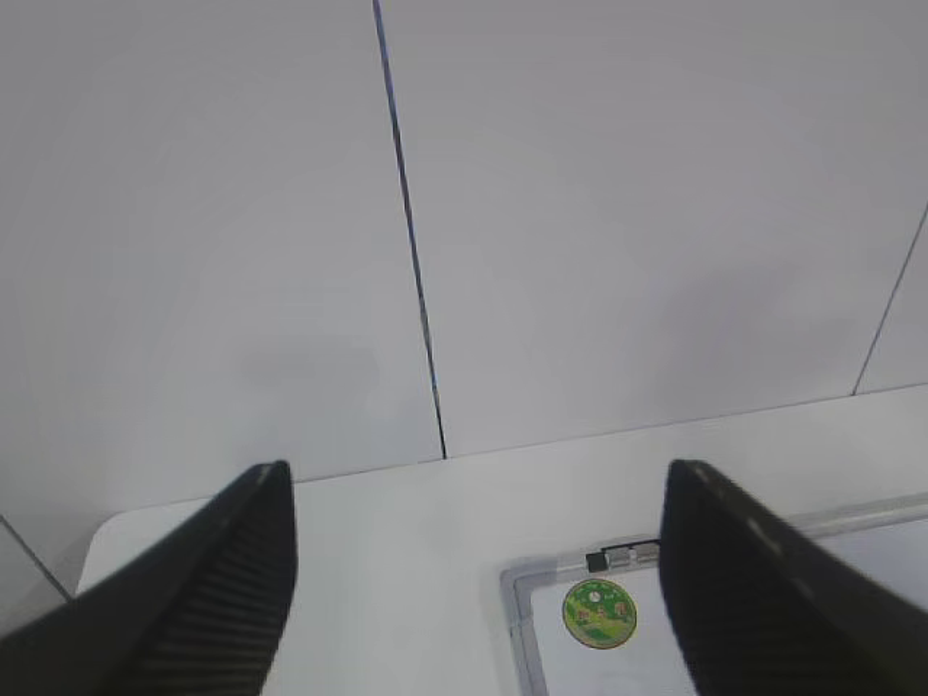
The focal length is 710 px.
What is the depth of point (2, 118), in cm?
40.5
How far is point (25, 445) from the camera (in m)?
0.575
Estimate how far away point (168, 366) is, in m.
0.542
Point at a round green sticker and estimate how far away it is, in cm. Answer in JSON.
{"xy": [598, 614], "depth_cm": 53.3}
